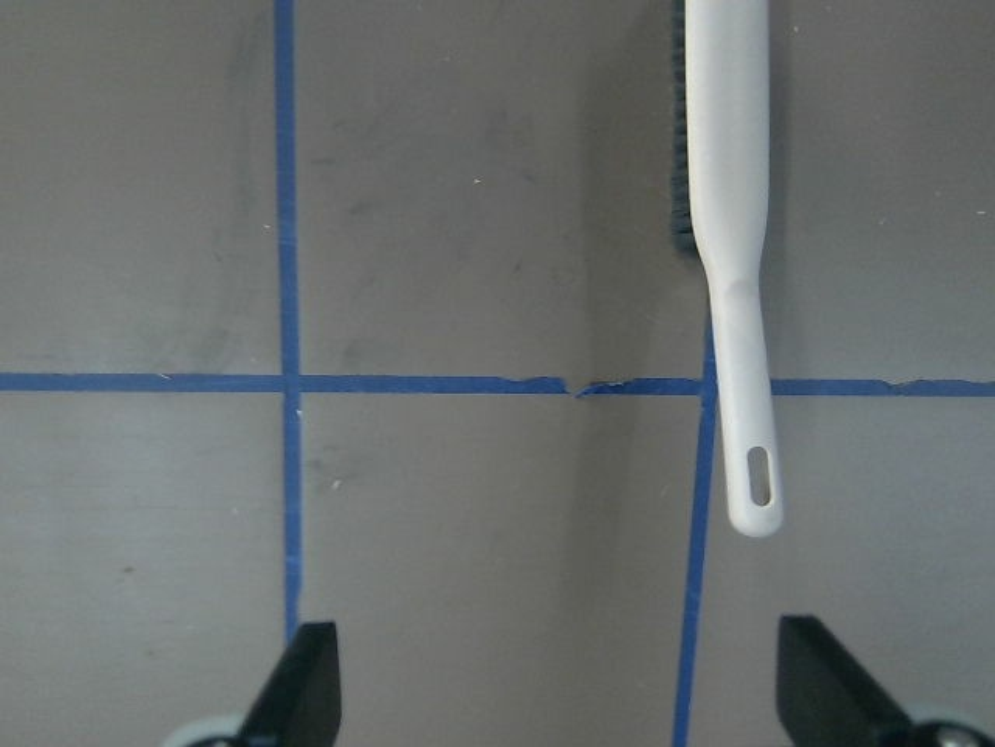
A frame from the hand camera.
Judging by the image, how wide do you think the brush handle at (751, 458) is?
1.0 inches.
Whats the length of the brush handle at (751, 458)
5.0 inches.
